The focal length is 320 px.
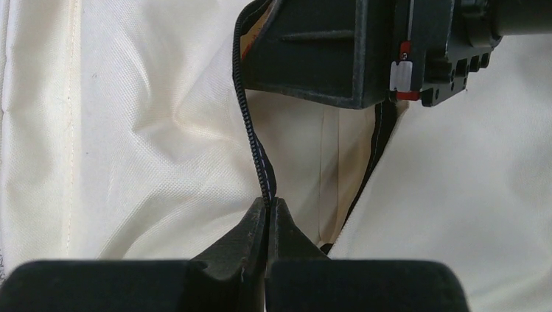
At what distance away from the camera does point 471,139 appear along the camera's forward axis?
0.707ft

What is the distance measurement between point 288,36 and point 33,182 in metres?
0.178

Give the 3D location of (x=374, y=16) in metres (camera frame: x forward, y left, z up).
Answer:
(0.098, -0.030, 0.043)

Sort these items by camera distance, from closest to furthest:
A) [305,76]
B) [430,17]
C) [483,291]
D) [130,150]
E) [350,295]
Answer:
[350,295] < [430,17] < [305,76] < [130,150] < [483,291]

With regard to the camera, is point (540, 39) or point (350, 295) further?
point (540, 39)

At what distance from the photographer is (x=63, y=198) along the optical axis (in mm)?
206

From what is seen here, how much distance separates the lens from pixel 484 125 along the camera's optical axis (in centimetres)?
21.5

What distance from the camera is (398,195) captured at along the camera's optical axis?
0.707 ft

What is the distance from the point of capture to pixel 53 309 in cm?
3.1

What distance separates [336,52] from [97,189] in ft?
0.504

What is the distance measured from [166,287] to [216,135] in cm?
14.5

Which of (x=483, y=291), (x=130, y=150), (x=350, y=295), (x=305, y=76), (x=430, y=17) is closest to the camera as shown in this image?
(x=350, y=295)

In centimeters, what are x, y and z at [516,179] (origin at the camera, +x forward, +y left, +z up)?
(20.8, -16.3, -1.6)

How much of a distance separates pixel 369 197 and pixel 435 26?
0.145 m

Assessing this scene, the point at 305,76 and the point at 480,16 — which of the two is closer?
the point at 480,16

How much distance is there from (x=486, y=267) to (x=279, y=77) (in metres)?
0.180

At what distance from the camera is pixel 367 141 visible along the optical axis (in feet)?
0.733

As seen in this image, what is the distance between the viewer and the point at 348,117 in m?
0.216

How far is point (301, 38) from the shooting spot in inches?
5.12

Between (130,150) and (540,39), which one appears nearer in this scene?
(130,150)

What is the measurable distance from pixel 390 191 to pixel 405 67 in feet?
0.451

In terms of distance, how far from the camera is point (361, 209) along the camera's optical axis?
0.701ft

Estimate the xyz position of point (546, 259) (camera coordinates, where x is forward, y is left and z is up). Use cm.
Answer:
(19.5, -17.3, -6.6)
